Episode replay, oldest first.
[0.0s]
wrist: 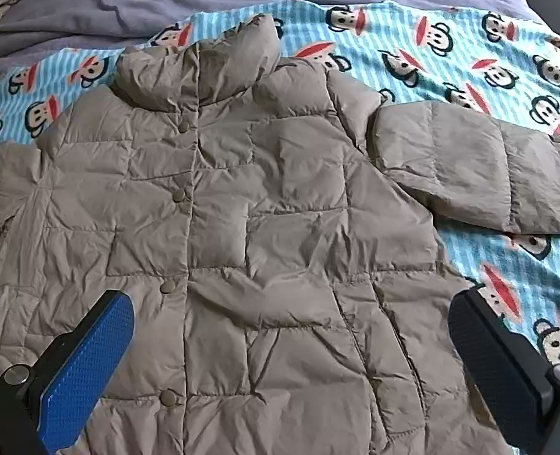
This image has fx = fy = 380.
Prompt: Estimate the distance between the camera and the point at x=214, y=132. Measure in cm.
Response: About 41.4 centimeters

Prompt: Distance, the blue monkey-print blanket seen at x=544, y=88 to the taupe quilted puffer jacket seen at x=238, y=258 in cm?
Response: About 57.7 centimeters

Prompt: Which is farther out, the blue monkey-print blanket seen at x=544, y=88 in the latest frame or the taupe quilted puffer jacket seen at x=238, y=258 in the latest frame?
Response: The blue monkey-print blanket

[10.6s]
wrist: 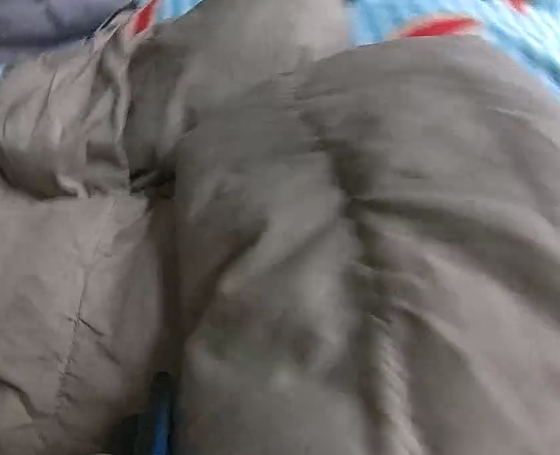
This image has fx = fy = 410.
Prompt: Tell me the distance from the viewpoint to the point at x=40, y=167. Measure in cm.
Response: About 15.7 centimeters

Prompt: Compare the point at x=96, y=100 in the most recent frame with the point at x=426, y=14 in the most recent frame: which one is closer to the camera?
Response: The point at x=96, y=100 in the most recent frame

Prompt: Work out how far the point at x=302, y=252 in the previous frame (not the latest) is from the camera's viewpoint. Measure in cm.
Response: About 35.6 centimeters

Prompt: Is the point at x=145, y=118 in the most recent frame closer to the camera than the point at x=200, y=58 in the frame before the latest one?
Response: Yes

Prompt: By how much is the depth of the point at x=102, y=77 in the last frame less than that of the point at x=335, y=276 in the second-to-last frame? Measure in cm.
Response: 18.5 centimeters

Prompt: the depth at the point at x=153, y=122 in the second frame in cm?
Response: About 14.5 centimeters

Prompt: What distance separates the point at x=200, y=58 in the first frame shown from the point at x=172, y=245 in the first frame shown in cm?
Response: About 26.7 centimeters

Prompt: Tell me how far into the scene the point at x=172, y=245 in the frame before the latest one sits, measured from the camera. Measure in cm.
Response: About 36.9 centimeters

